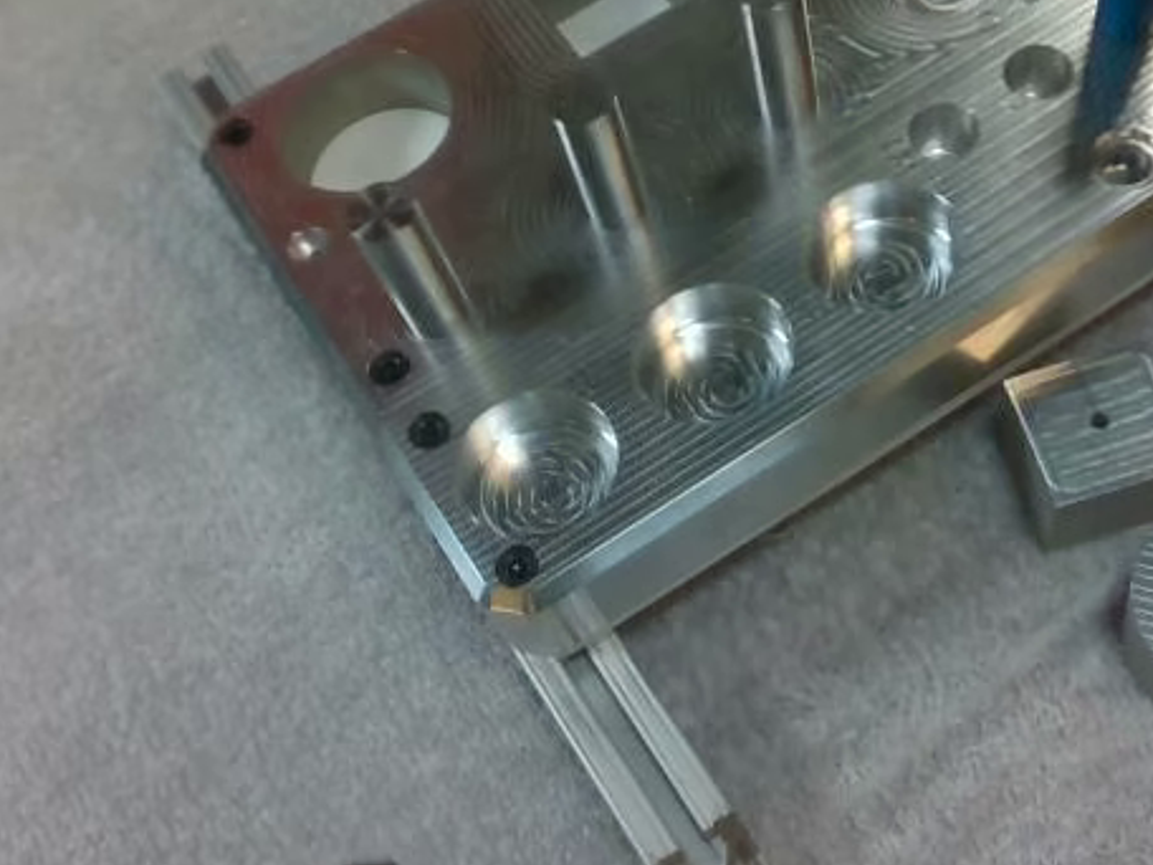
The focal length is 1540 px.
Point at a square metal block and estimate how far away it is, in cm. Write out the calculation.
Pixel: (1101, 453)
Edges: (1076, 364), (1123, 529)
Size in pixels = √((1123 − 1076)² + (529 − 364)²) = 172 px
True size ≈ 4.5 cm
Depth = focal length × true size ÷ size in pixels = 1540 × 4.5 ÷ 172 = 40.3 cm
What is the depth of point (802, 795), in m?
0.391
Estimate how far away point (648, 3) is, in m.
0.457
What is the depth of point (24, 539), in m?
0.450
